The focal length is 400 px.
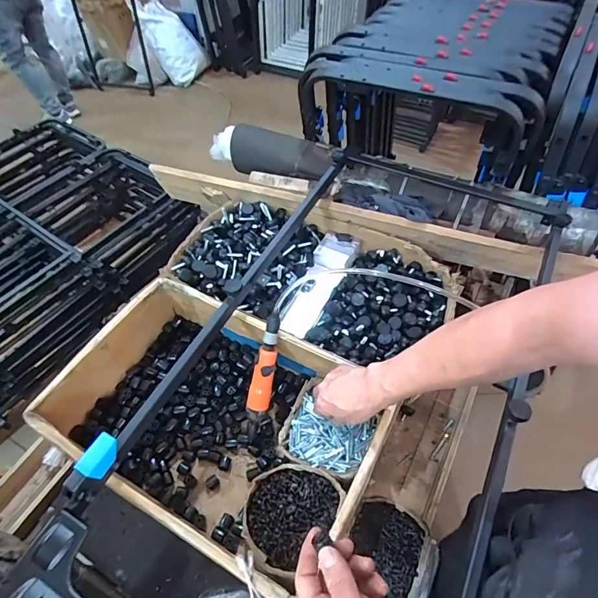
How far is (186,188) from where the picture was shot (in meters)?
1.06

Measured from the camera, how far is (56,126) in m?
1.97

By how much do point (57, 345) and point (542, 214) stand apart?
1.60 meters

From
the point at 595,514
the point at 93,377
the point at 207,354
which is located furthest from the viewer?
the point at 207,354

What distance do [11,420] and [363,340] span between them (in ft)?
4.50

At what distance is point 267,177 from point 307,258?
27.6cm

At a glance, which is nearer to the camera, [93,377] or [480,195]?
[93,377]

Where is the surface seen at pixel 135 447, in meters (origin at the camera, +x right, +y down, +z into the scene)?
(-0.299, 0.272, 0.723)

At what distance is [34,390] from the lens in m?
1.47

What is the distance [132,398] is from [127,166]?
138.2 centimetres

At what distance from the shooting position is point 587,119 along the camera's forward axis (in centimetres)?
83.1

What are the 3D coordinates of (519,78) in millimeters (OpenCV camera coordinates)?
(454, -455, 843)

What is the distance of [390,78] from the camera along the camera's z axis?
85.8cm

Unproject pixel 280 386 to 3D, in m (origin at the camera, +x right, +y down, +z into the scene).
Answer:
(-0.037, 0.178, 0.809)

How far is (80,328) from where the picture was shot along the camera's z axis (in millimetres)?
1562

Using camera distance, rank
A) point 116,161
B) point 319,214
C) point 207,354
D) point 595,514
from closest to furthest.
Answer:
1. point 595,514
2. point 207,354
3. point 319,214
4. point 116,161

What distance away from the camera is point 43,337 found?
1458 mm

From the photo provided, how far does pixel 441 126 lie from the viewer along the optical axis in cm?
262.2

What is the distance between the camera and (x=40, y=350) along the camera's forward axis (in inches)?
57.26

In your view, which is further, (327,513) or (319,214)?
(319,214)

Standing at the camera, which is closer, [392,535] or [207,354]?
[392,535]

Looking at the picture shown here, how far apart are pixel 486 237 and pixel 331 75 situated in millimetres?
485

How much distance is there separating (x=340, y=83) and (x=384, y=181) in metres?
0.24
